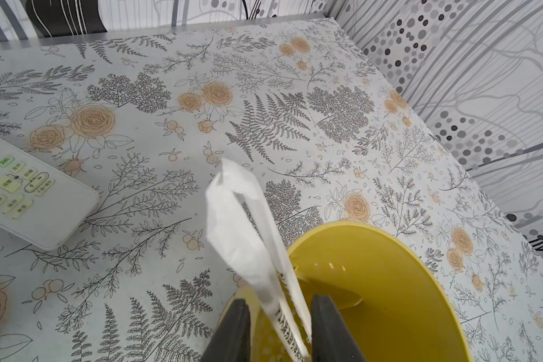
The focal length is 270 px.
Operator: Please find the distance between the yellow cup near x=402, y=324 and the gripper's fingertips. Give it in centimetres. Round it.
Robot: about 12 cm
